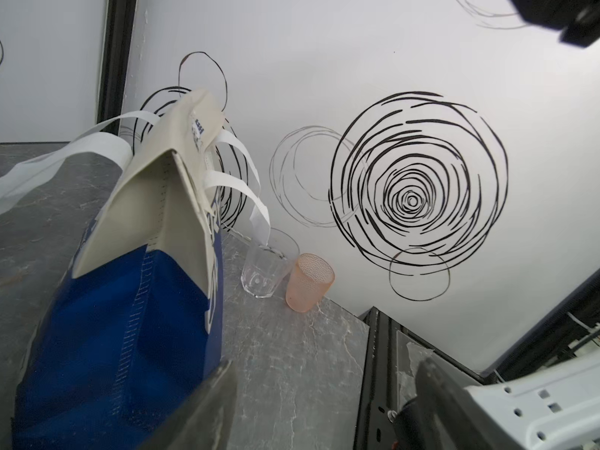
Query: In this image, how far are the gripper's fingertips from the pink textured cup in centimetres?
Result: It measures 32.3 cm.
